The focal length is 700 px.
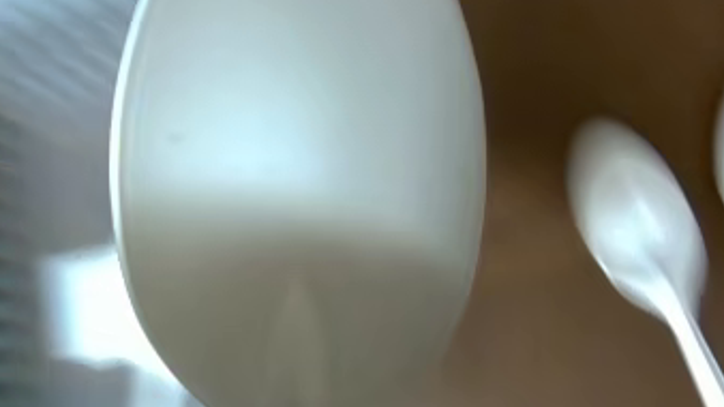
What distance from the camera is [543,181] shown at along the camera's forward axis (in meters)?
0.29

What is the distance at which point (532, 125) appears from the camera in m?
0.29

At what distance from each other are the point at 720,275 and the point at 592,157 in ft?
0.21

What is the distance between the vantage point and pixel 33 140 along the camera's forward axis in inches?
12.54

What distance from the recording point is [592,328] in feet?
0.90

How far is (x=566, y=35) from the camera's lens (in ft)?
0.98

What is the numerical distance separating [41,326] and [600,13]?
27.4 centimetres

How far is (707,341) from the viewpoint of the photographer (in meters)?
0.27

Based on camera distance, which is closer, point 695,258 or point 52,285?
point 695,258

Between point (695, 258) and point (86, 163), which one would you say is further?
point (86, 163)

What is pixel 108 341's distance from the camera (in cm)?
29.3

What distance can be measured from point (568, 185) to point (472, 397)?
3.62 inches

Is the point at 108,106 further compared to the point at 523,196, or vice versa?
the point at 108,106

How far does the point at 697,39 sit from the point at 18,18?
0.994 ft

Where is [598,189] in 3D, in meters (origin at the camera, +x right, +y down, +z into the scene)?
(0.091, -0.005, 0.285)

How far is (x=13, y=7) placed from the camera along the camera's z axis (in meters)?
0.34

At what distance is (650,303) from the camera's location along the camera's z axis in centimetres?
27.4

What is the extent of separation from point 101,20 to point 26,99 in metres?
0.05

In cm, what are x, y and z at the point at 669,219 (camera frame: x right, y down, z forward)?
(11.6, 0.7, 27.9)

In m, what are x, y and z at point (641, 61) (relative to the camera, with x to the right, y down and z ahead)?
(0.109, -0.055, 0.294)

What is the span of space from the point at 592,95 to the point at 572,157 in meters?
0.03
